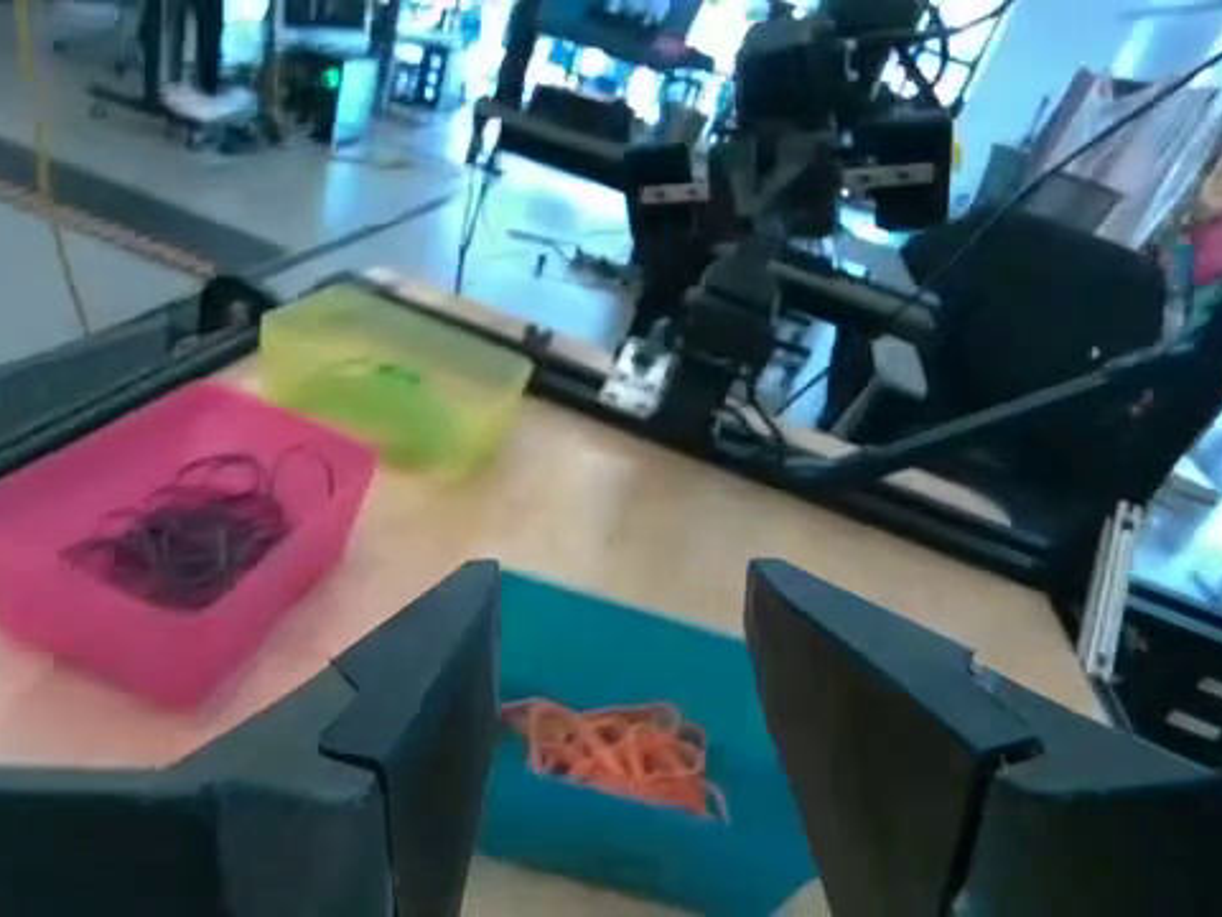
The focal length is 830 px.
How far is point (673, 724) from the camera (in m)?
0.452
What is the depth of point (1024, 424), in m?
0.714
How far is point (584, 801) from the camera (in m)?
0.329
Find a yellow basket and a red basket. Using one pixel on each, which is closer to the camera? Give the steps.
Yellow basket: pixel (357, 390), depth ≈ 59.9 cm
Red basket: pixel (161, 650), depth ≈ 35.4 cm
Compare the depths: 35.4 < 59.9
Closer: red basket
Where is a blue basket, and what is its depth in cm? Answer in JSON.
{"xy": [596, 653], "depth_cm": 44.8}
